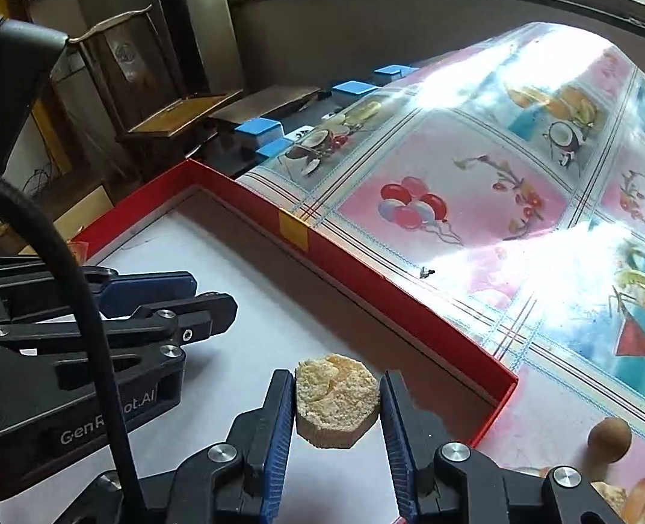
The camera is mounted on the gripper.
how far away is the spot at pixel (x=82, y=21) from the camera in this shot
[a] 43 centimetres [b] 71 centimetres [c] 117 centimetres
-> c
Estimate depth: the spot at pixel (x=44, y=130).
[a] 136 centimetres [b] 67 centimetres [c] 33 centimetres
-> a
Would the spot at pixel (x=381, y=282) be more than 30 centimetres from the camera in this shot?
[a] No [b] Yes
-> a
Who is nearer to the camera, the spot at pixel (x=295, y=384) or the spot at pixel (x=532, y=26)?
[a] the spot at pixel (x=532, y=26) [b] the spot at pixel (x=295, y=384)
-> b
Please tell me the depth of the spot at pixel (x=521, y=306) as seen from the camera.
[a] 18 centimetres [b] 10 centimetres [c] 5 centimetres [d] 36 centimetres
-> a
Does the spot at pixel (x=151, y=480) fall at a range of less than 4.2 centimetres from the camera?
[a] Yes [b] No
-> b
